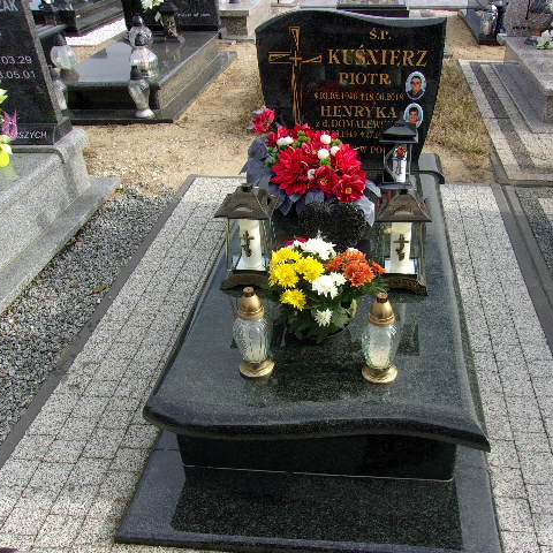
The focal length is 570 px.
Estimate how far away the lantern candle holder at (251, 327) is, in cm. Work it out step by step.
Edges: (245, 287), (257, 378)
Physical size ≈ 25.0 cm
Size in the image = √((257 - 245)² + (378 - 287)²) = 92 px
Distance from the camera = focal length · physical size / size in the image = 570 · 25.0 / 92 = 154.9 cm
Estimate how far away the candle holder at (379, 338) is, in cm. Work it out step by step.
Edges: (380, 293), (379, 384)
Physical size ≈ 23.8 cm
Size in the image = √((380 - 379)² + (384 - 293)²) = 91 px
Distance from the camera = focal length · physical size / size in the image = 570 · 23.8 / 91 = 149.1 cm
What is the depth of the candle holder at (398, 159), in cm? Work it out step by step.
Edges: (398, 120), (398, 189)
Physical size ≈ 30.2 cm
Size in the image = 189 - 120 = 69 px
Distance from the camera = focal length · physical size / size in the image = 570 · 30.2 / 69 = 249.5 cm
